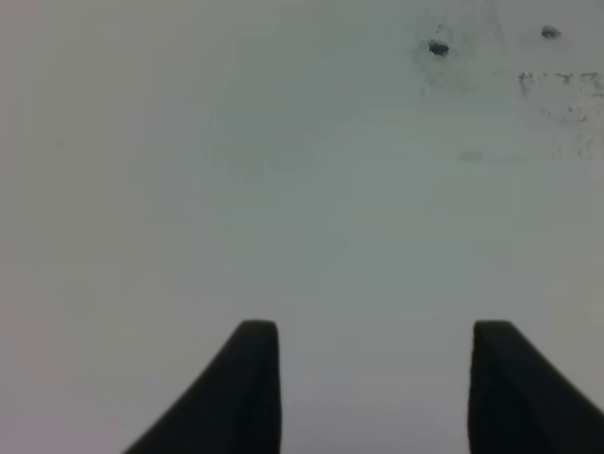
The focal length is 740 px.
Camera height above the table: 30 centimetres
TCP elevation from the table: 18 centimetres
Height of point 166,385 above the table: 0 centimetres
